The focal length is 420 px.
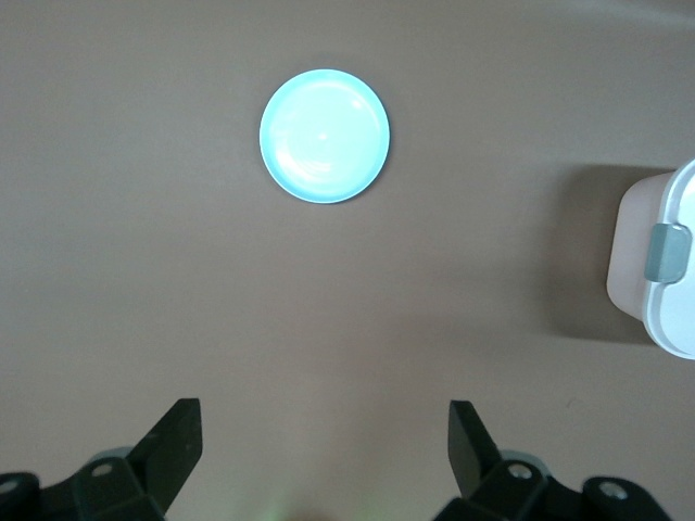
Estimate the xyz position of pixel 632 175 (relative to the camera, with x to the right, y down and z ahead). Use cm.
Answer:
(40.3, -12.9, 59.7)

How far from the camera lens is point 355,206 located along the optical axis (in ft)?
2.052

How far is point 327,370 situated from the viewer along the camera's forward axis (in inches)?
26.14

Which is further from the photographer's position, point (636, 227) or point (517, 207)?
point (517, 207)

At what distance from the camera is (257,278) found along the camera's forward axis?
64.9cm

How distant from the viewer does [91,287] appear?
66.6cm

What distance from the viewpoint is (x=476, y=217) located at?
0.618m

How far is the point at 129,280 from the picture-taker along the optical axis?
0.661m

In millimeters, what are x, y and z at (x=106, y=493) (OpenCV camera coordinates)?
(-56, 52, 95)

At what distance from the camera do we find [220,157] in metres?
0.626

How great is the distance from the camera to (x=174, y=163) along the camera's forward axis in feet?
2.070

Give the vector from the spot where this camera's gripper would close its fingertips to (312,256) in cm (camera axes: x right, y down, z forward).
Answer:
(-4.8, -7.5, 47.5)

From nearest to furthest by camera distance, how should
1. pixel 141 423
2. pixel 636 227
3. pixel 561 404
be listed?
pixel 636 227 → pixel 561 404 → pixel 141 423

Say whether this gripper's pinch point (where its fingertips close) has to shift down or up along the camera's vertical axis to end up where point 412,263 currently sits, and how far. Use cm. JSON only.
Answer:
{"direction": "up", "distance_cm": 6.5}

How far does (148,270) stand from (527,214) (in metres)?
0.583

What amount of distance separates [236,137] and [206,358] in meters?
0.349

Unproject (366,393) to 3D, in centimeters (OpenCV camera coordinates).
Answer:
(2.5, 20.3, 66.6)

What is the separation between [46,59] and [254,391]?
0.592 meters

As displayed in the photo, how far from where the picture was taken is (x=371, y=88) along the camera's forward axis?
0.601m

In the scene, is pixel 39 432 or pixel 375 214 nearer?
pixel 375 214

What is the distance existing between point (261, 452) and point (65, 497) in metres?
0.646

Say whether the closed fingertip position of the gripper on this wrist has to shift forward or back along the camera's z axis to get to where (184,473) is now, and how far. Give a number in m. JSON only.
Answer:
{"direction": "back", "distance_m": 0.030}

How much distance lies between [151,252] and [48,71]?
0.305 metres

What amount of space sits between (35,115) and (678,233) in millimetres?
875

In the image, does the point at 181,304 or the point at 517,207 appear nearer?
the point at 517,207

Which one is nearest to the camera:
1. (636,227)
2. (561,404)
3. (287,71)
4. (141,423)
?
(636,227)

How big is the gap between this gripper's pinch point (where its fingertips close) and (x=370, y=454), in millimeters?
573
